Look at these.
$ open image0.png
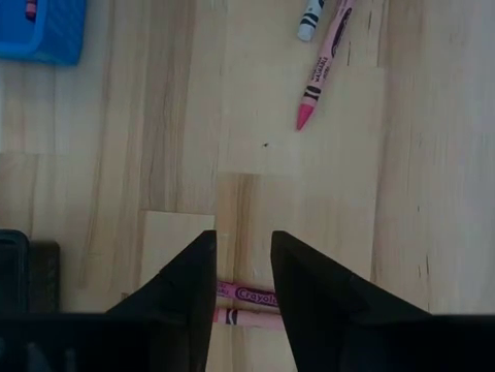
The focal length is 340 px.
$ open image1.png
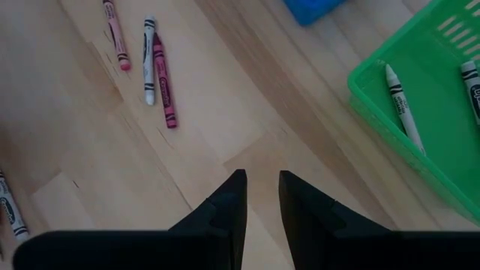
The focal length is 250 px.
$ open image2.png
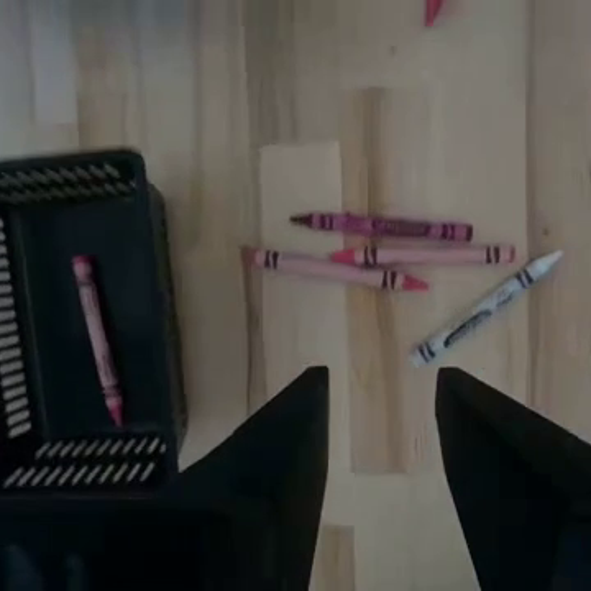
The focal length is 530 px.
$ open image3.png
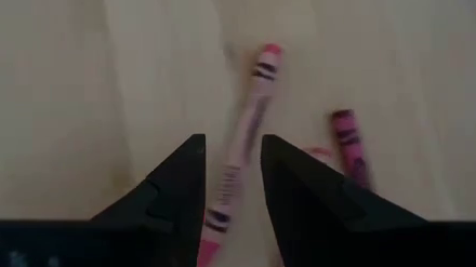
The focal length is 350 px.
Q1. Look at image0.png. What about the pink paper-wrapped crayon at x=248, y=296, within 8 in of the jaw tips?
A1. Yes.

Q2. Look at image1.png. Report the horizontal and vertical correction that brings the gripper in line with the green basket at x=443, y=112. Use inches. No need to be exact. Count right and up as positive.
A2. 6, 0

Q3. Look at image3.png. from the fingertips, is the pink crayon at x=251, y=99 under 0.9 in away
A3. No.

